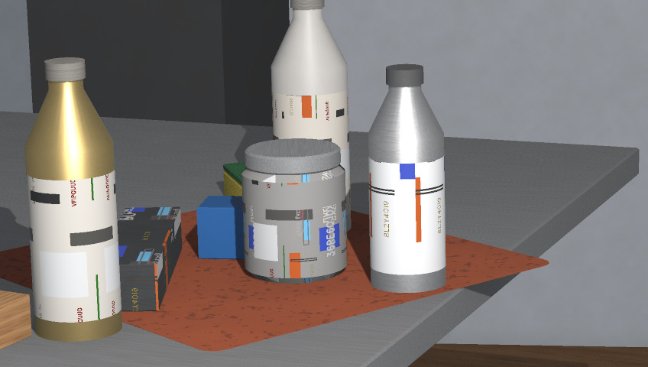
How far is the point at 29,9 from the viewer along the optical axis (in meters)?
3.110

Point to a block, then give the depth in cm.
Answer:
(221, 228), 181.5 cm

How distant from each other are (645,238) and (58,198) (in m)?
2.630

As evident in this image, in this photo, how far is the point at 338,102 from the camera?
1.871 meters

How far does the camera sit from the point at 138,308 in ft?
5.482

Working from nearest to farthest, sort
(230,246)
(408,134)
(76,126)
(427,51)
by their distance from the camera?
(76,126) → (408,134) → (230,246) → (427,51)

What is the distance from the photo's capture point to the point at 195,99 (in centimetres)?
303.7

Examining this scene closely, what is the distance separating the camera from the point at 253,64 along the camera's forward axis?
310.2cm

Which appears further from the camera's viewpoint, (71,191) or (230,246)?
(230,246)

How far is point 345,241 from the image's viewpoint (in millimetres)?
1761

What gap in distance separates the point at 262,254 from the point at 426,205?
0.145 m

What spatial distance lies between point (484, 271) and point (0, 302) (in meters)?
0.412

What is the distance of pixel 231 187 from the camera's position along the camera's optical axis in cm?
202.0

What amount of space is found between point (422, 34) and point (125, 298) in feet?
7.978

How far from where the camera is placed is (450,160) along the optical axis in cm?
218.3

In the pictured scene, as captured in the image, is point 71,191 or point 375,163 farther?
point 375,163

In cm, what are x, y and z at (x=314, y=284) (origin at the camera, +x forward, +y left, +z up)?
(173.5, 0.8, -8.2)

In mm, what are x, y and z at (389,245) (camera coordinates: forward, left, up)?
(1699, -52, -49)
